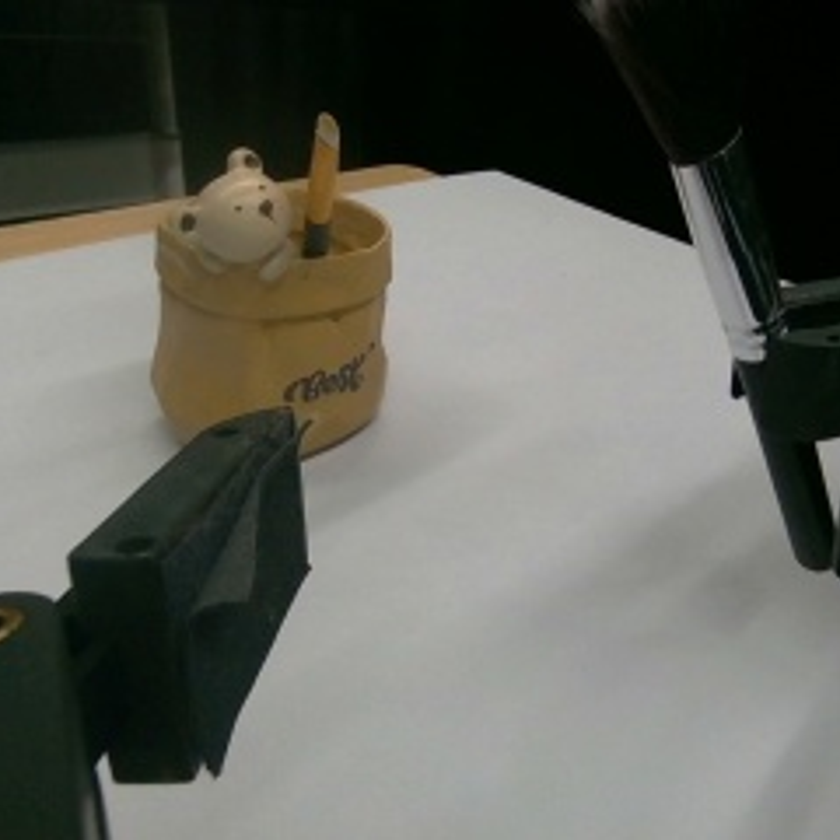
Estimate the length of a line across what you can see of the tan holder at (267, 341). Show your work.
Physical size ≈ 7.1 cm
Edges: (164, 321), (381, 328)
Apparent size = √((381 − 164)² + (328 − 321)²) = 217 px
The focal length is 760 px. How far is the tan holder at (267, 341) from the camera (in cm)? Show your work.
Distance = focal length × physical size / apparent size = 760 × 7.1 / 217 = 24.9 cm
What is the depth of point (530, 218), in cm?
53.6
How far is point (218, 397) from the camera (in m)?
0.249
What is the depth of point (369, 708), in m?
0.196
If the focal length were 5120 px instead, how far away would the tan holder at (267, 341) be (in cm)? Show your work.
Distance = focal length × physical size / apparent size = 5120 × 7.1 / 217 = 167.5 cm
